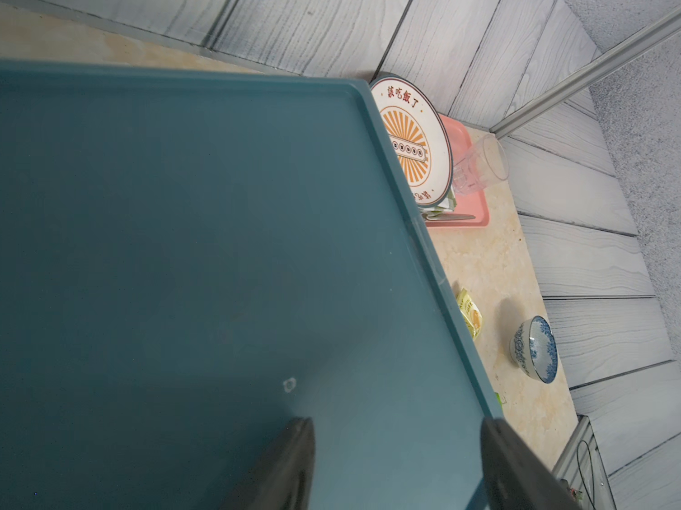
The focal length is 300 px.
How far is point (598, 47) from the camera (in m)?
0.610
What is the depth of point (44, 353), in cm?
7.5
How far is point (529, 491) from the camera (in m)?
0.063
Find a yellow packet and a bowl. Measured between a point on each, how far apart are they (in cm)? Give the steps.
Yellow packet: pixel (475, 317), depth ≈ 52.5 cm
Bowl: pixel (533, 350), depth ≈ 59.8 cm
Difference in the image plane ≈ 15.5 cm
Depth difference = 59.8 - 52.5 = 7.3 cm
Straight-line distance = √(difference in the image plane² + depth difference²) = √(15.5² + 7.3²) = 17.1 cm
